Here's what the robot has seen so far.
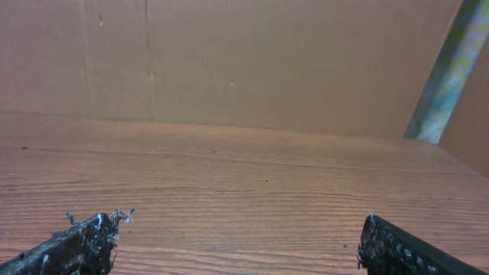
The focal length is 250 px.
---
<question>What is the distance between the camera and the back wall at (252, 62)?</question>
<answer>22.7 inches</answer>
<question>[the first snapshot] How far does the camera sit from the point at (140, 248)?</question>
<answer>11.6 inches</answer>
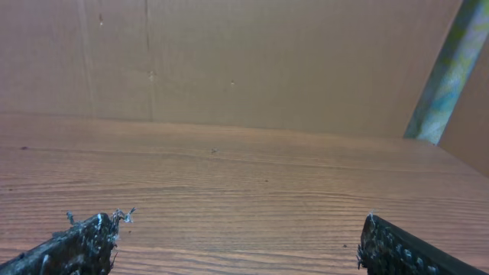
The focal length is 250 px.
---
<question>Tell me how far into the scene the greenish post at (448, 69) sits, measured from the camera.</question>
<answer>23.4 inches</answer>
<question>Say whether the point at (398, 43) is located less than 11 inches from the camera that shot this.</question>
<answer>no</answer>
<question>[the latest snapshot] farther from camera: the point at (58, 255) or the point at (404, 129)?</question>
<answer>the point at (404, 129)</answer>
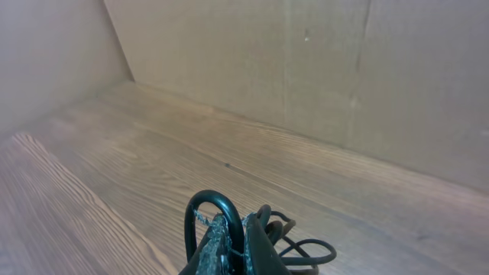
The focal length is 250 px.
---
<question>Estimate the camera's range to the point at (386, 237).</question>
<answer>14.5 inches</answer>
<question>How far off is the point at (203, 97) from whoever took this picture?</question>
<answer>29.5 inches</answer>
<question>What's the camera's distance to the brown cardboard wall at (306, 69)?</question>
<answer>19.3 inches</answer>
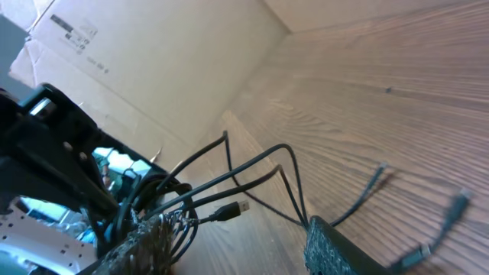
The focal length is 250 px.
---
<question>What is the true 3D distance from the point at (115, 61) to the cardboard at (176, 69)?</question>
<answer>8.5 inches</answer>
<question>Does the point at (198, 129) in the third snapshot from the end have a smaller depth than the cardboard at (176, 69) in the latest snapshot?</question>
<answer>yes</answer>
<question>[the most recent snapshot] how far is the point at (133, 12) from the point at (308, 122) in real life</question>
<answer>29.6 inches</answer>
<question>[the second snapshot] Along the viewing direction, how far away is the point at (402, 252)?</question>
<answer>2.8 inches</answer>
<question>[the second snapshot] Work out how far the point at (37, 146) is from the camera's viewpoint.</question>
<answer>18.7 inches</answer>
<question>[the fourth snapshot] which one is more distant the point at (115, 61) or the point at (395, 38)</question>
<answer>the point at (115, 61)</answer>
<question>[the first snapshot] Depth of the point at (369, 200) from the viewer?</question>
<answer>16.1 inches</answer>
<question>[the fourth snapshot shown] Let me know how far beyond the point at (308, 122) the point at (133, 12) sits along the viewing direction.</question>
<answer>14.4 inches</answer>
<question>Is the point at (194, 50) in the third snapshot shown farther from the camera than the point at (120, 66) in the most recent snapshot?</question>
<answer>no</answer>
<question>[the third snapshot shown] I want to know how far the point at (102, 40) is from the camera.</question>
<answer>35.3 inches</answer>
